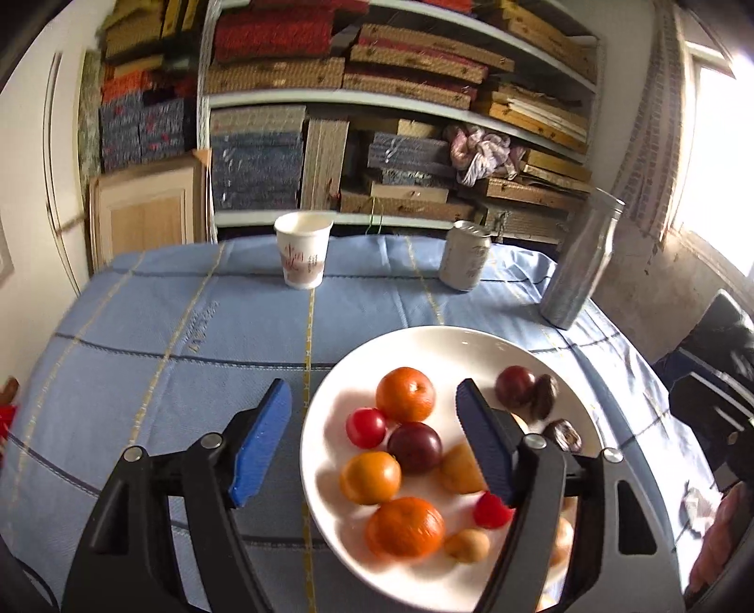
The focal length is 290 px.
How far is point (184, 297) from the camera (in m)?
0.32
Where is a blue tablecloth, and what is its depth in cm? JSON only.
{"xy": [165, 330], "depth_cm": 27.1}
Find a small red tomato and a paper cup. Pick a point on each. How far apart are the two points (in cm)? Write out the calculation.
Small red tomato: at (366, 428), depth: about 18.7 cm
Paper cup: at (304, 254), depth: about 33.5 cm
Gap across the image: about 16.6 cm
Depth gap = 33.5 - 18.7 = 14.8 cm
Total distance = sqrt(gap across the image^2 + depth gap^2) = sqrt(16.6^2 + 14.8^2) = 22.2 cm
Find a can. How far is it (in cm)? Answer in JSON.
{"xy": [464, 257], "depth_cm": 37.3}
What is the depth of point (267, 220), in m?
1.14
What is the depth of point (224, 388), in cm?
23.1
